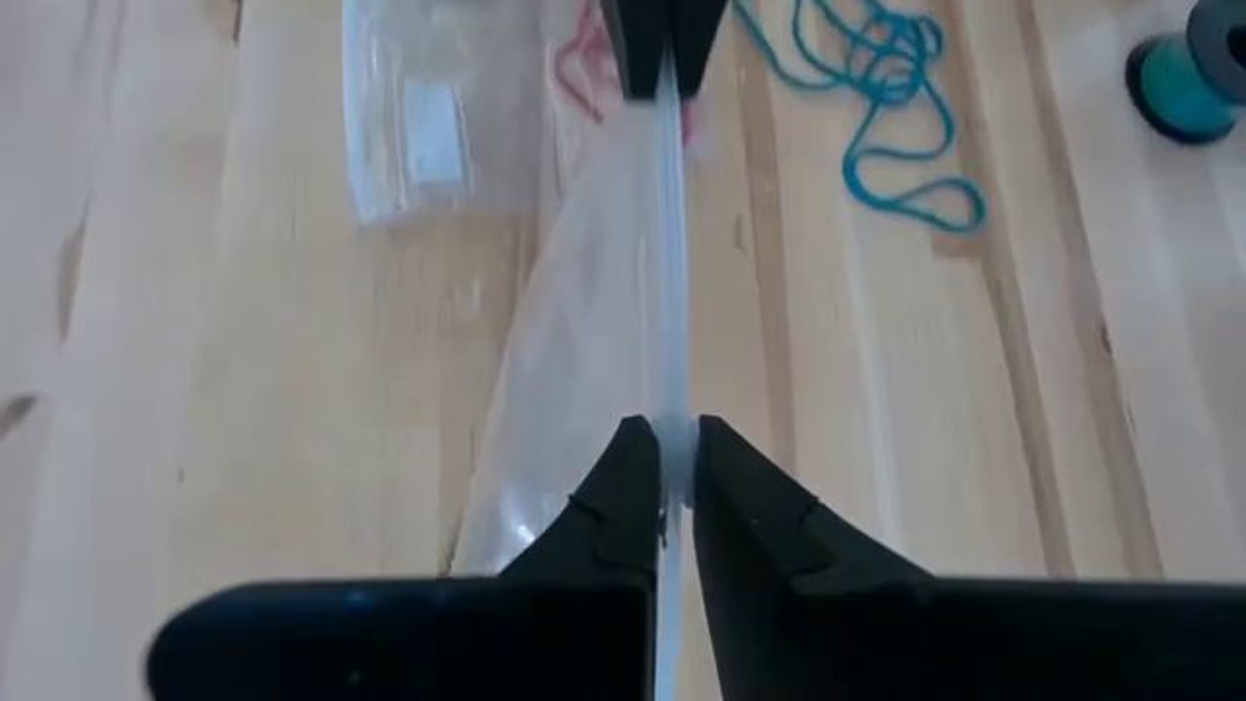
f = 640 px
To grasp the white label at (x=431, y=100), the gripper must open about 21 millimeters.
